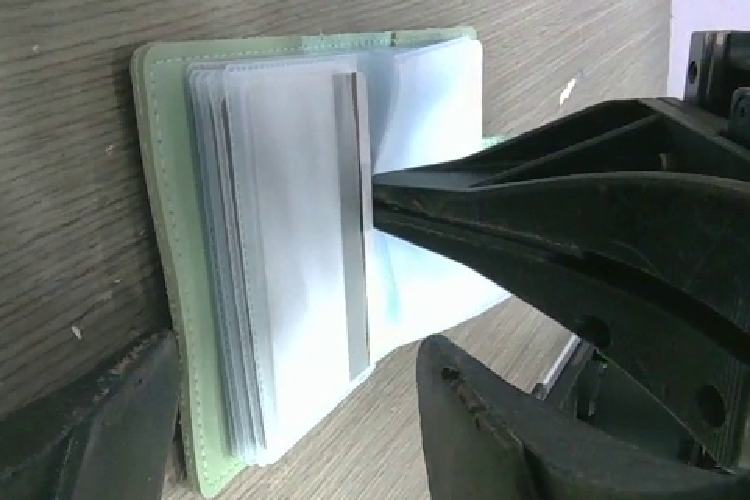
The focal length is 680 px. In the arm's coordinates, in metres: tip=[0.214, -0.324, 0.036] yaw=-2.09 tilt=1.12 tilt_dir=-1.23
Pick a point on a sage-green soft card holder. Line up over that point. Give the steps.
Sage-green soft card holder: at (164, 59)
Where the gripper would land: (246, 334)
Gap right in the picture ≈ -0.017 m
Gap up in the picture ≈ 0.060 m
Picture right, in the arm's axes = (cos(yaw), sin(yaw)) = (cos(-2.09), sin(-2.09)) = (-0.496, -0.868)
Picture up, in the arm's axes = (-sin(yaw), cos(yaw)) = (0.868, -0.496)
Move = gap right × picture right + gap up × picture up = -0.017 × (-0.496, -0.868) + 0.060 × (0.868, -0.496) = (0.061, -0.015) m
Target = tip + move = (0.214, -0.324) + (0.061, -0.015) = (0.275, -0.339) m
Length of the move = √(0.061² + (-0.015)²) = 0.063 m
Lined up to begin with (within 0.02 m)? 0.063 ≥ 0.02, so no
